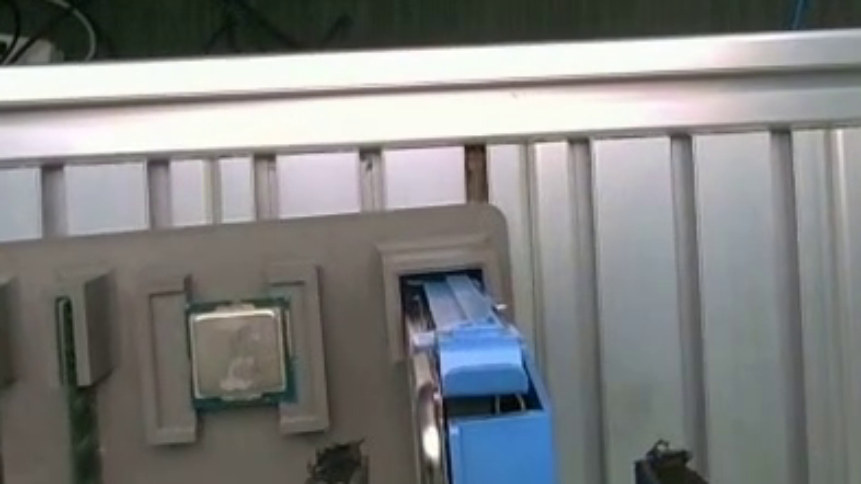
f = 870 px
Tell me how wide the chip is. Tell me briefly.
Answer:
Something like 1.4 inches.
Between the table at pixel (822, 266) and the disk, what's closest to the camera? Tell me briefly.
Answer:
The disk, I think.
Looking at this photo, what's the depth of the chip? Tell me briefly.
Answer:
Around 11.9 inches.
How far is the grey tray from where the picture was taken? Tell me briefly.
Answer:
12.3 inches or so.
